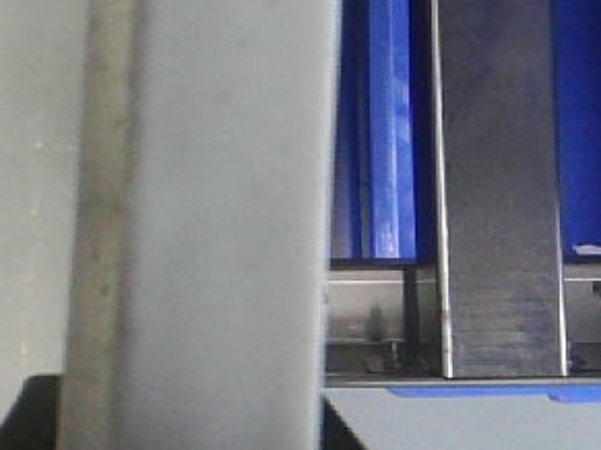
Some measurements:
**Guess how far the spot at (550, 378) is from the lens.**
33.6cm

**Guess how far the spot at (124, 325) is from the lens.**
6.8cm

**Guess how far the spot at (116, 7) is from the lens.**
6.9cm

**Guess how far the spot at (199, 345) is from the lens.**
6.9cm

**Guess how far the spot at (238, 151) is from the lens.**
6.8cm

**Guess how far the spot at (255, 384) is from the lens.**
7.0cm

